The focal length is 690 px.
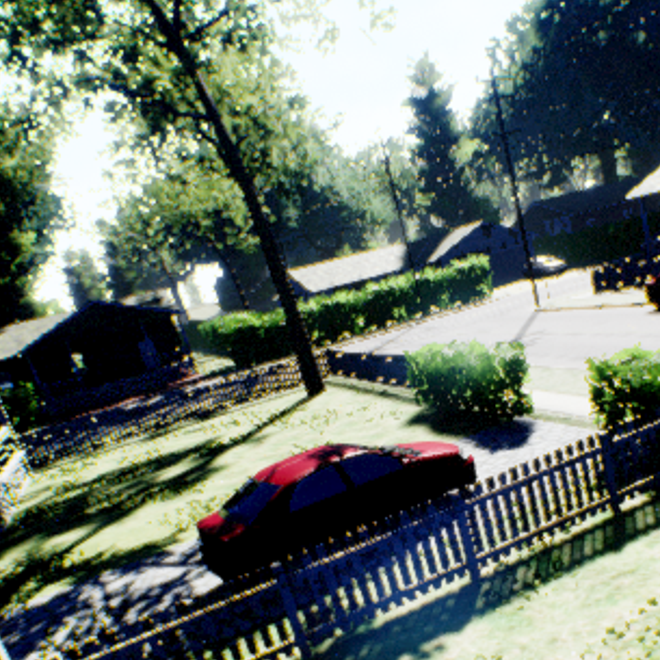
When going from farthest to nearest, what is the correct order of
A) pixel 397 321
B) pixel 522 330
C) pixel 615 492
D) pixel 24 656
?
pixel 397 321, pixel 522 330, pixel 24 656, pixel 615 492

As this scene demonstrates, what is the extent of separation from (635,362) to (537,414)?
461cm

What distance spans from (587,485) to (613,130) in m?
75.8

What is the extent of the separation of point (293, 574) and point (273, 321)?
4023 cm

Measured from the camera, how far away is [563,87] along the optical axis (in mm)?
76535

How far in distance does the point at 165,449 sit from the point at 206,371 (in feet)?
93.6

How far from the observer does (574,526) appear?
9599mm

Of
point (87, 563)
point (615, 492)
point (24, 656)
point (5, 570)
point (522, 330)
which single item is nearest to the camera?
point (615, 492)

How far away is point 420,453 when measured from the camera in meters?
11.9

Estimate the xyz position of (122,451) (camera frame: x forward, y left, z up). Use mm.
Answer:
(27751, 7785, -4873)

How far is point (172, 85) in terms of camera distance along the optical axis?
3102 centimetres

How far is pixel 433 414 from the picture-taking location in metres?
19.5

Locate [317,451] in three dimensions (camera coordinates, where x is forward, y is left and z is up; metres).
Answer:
(11.91, 0.19, -2.14)

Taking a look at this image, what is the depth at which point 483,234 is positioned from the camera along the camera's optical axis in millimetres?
63803

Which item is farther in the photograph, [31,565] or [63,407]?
[63,407]

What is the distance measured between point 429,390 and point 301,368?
10.3m

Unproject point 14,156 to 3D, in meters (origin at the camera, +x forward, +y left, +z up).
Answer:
(80.46, 30.97, 16.31)

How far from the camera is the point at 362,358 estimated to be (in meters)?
27.5

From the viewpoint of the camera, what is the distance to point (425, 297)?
51.6 m

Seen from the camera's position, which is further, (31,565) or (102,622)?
(31,565)

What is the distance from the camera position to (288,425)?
23.9 m

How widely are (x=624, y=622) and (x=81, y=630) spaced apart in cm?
864

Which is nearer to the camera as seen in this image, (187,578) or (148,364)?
(187,578)
